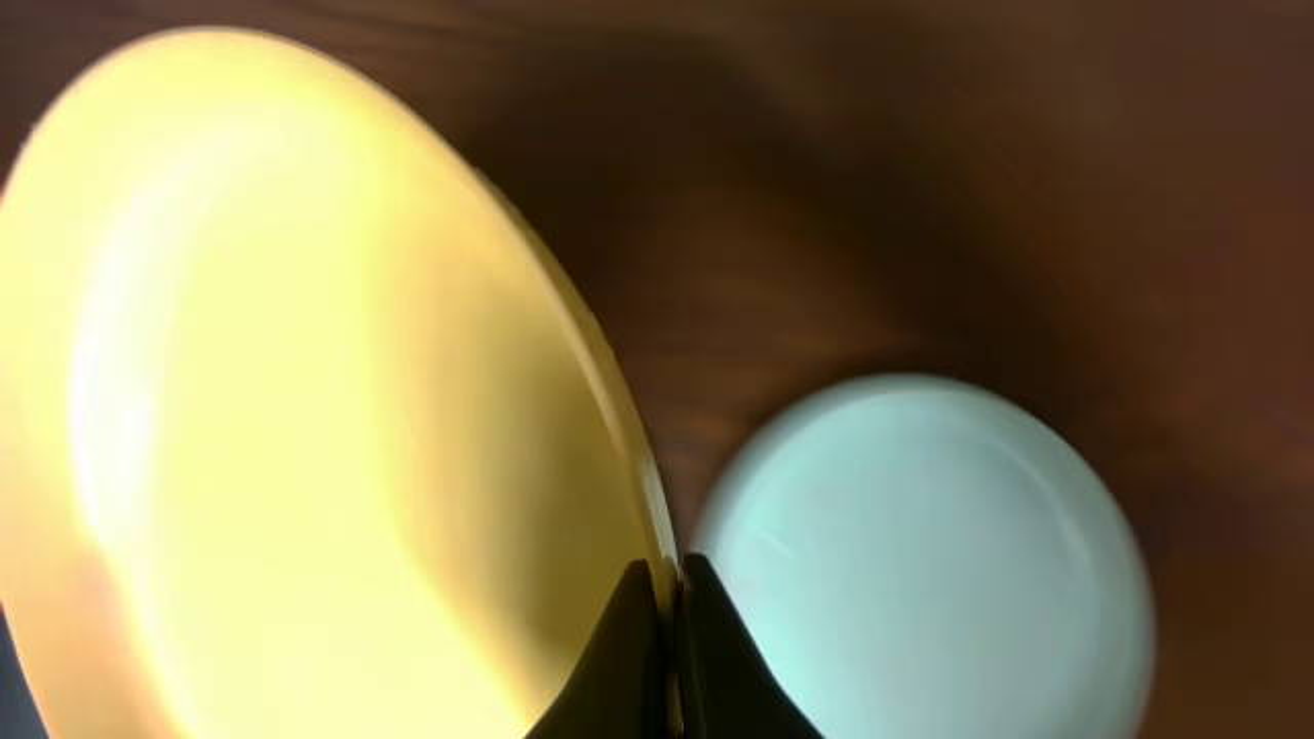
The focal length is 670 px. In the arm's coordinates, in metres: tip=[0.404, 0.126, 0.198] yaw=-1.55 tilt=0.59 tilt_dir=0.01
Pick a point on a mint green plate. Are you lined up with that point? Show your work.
Mint green plate: at (914, 536)
Where the gripper would land: (649, 516)
Offset right in the image ~ 0.118 m
Offset up in the image ~ -0.008 m
Image right, in the arm's axes = (cos(yaw), sin(yaw)) = (cos(-1.55), sin(-1.55)) = (0.021, -1.000)
Image up, in the arm's axes = (-sin(yaw), cos(yaw)) = (1.000, 0.021)
Move = offset right * image right + offset up * image up = 0.118 * (0.021, -1.000) + (-0.008) * (1.000, 0.021) = (-0.006, -0.118) m
Target = tip + move = (0.404, 0.126) + (-0.006, -0.118) = (0.398, 0.008) m
Distance to move = sqrt((-0.006)**2 + (-0.118)**2) = 0.118 m
Lined up (within 0.02 m)? 0.118 >= 0.02, so no
